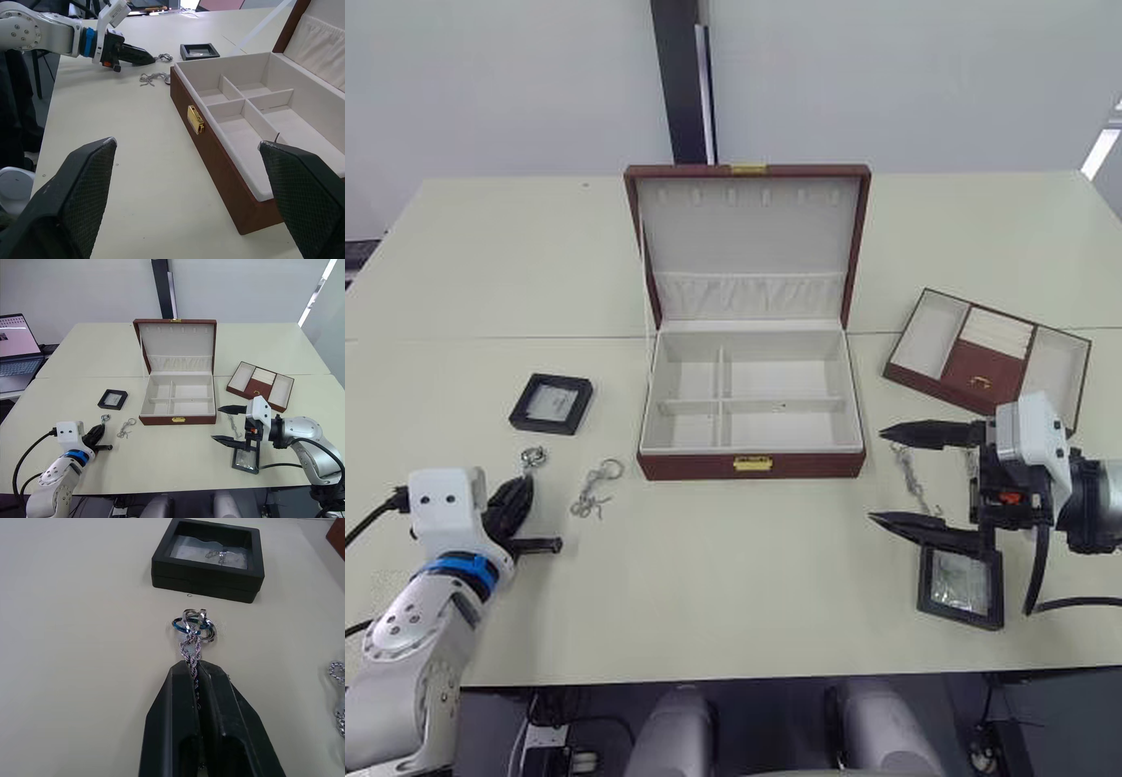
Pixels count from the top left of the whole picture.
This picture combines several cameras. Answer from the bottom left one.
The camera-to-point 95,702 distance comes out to 9 cm.
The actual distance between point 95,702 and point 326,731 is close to 10 cm.
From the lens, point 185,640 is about 11 cm away.
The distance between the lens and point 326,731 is 9 cm.
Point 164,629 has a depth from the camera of 12 cm.
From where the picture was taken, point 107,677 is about 10 cm away.
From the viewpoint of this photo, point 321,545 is 19 cm away.
